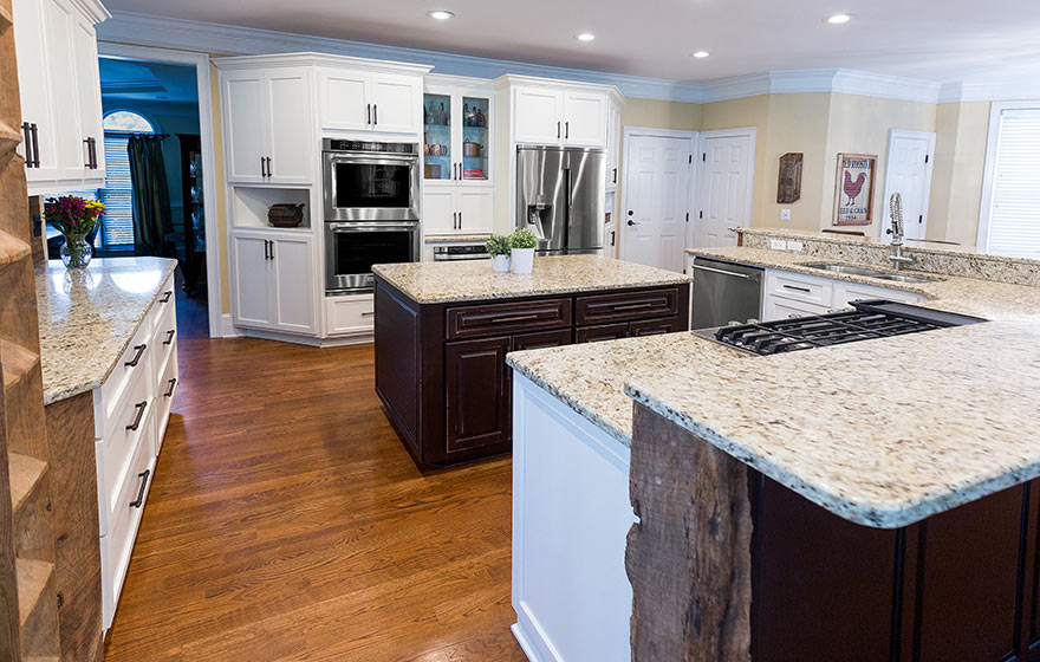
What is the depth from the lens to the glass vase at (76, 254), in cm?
347.5
